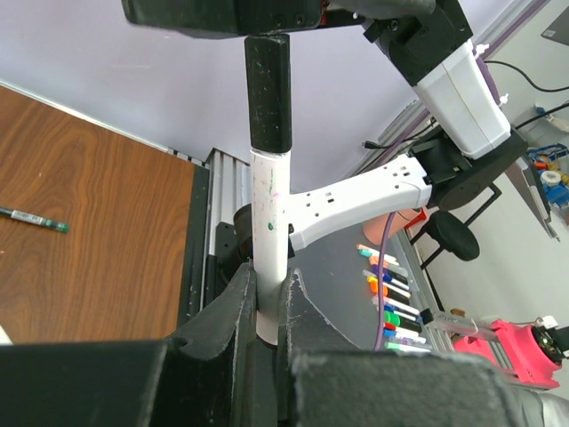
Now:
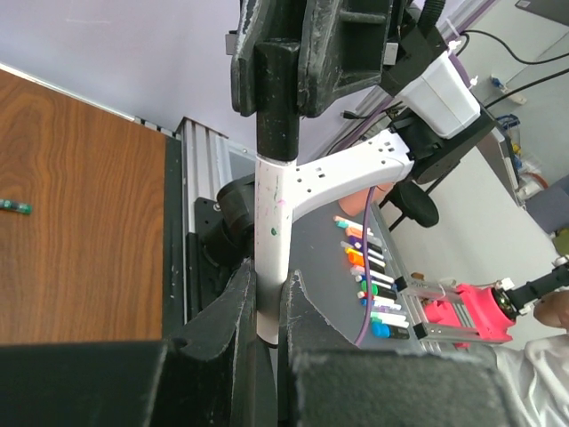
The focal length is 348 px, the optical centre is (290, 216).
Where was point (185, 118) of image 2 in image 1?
[214, 149]
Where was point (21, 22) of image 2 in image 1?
[78, 70]
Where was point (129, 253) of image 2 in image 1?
[150, 271]
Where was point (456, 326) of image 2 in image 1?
hidden
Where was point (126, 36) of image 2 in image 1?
[163, 77]
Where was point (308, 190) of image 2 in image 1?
[316, 214]
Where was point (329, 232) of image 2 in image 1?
[351, 260]
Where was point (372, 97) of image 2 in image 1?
[393, 127]
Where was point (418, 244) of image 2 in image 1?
[458, 278]
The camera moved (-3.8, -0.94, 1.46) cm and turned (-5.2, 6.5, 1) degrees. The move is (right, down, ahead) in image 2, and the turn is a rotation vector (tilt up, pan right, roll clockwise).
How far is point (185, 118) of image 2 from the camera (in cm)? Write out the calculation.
In image 1: (214, 149)
Lens distortion: small
Corrected for the turn = (214, 149) rotated by (5.2, -6.5, -1) degrees = (168, 115)
Disparity in x = 168 - 185 = -17 px
Pixels from centre = 168 - 290 = -122 px
Depth = (focal length * move right - pixels from centre * move ahead) / disparity = (348 * (-3.8) - (-122) * 1.46) / (-17) = (-1322.4 - (-178.12)) / (-17) = -1144.28 / (-17) = 67.3 cm
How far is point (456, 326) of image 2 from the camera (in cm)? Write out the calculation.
In image 1: hidden, so can't triangulate
Estimated depth ~ 82.3 cm
